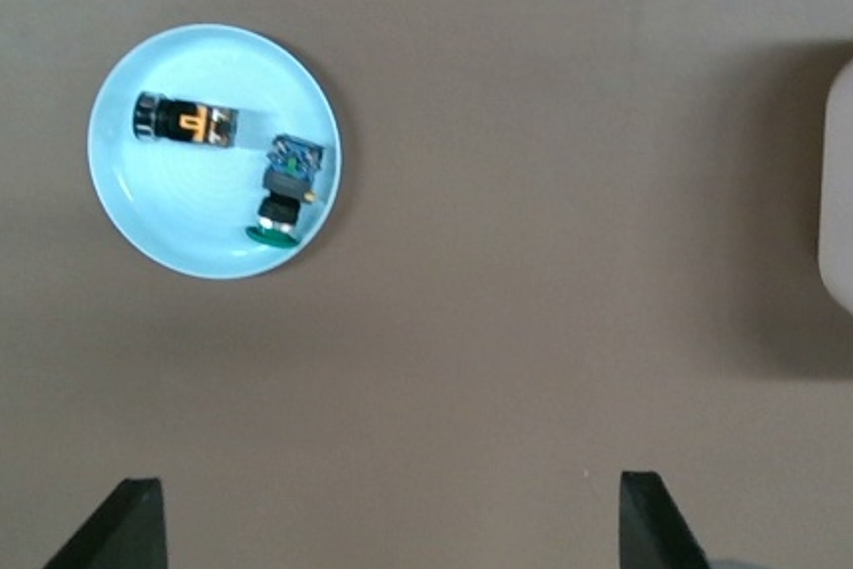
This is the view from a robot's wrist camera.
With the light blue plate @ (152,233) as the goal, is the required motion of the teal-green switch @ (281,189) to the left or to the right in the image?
Left

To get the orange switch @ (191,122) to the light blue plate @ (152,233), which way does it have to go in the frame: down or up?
Down

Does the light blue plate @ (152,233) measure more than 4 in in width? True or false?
True

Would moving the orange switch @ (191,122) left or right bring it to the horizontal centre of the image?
Right

